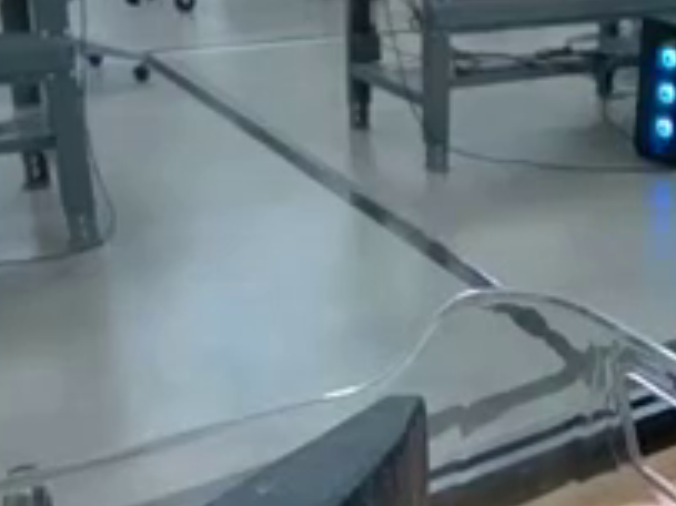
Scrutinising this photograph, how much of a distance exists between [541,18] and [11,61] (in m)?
1.484

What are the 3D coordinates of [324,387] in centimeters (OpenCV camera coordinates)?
(-1.8, 28.0, 229.3)

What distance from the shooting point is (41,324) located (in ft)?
8.868

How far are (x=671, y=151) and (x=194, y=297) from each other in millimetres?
1672

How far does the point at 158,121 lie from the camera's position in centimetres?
408.0

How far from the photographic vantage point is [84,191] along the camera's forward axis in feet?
10.096

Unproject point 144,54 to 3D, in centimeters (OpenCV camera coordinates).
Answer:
(-72.4, -77.8, 456.9)

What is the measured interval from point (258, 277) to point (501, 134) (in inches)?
53.79

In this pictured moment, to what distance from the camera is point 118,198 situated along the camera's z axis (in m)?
3.495

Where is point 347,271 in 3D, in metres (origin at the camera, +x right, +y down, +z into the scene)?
(0.038, 0.049, 2.874)

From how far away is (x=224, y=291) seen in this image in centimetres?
279.0

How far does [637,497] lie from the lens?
399 mm

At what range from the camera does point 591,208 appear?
318.3 cm

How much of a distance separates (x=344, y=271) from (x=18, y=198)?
117.9cm

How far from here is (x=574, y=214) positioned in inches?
123.22

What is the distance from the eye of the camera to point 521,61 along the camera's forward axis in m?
3.612
